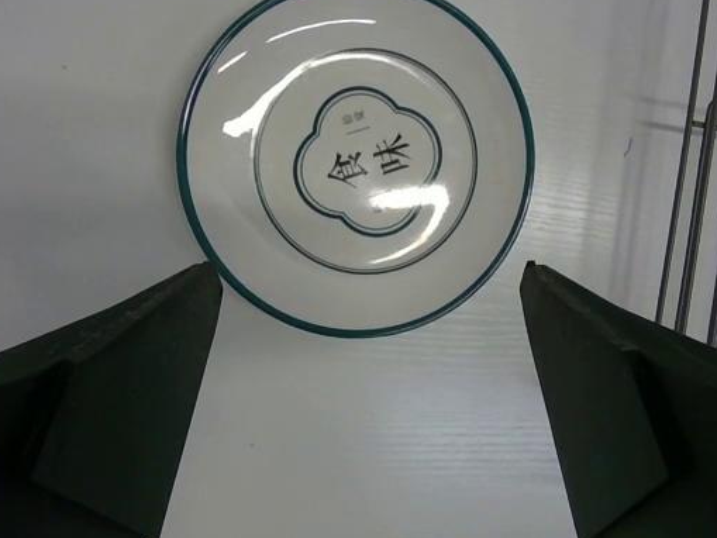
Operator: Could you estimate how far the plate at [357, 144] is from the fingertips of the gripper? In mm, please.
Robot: My estimate: 150 mm.
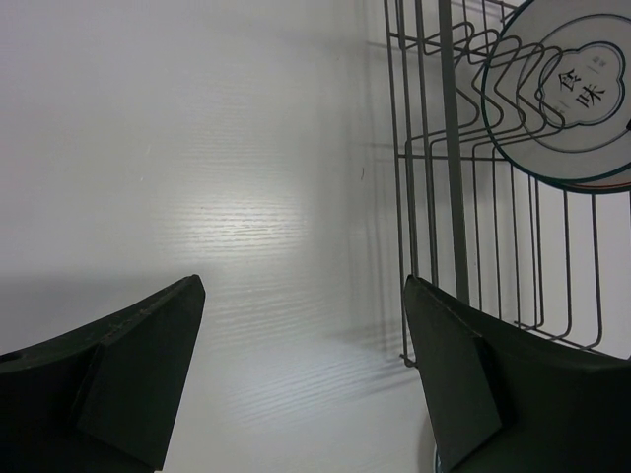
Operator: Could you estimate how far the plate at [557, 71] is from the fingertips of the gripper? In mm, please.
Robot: My estimate: 363 mm.
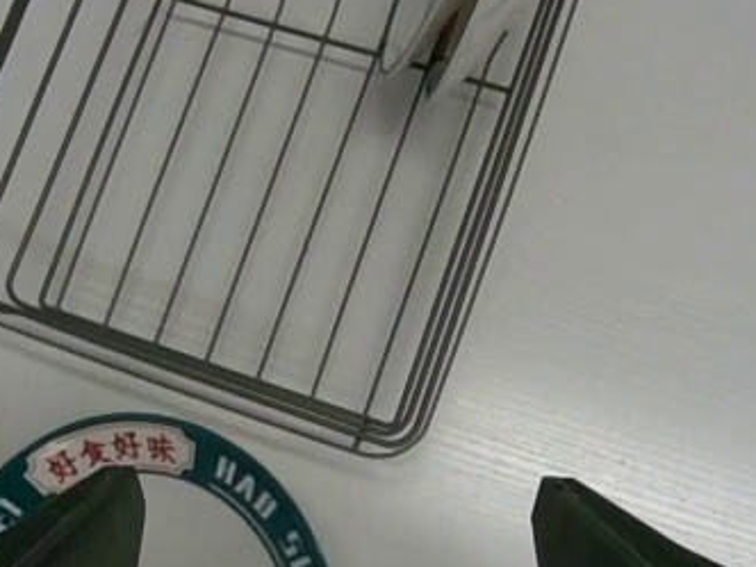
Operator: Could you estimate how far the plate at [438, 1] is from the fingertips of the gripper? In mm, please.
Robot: My estimate: 285 mm.
